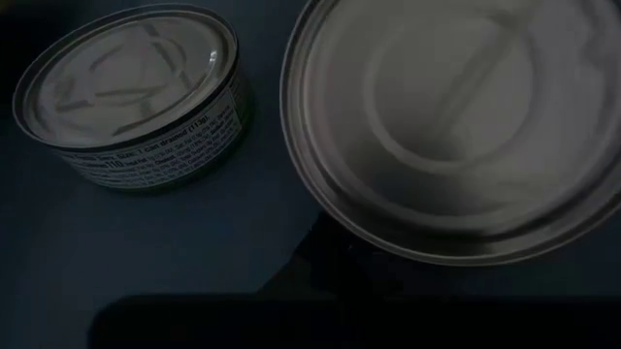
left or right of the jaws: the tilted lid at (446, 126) right
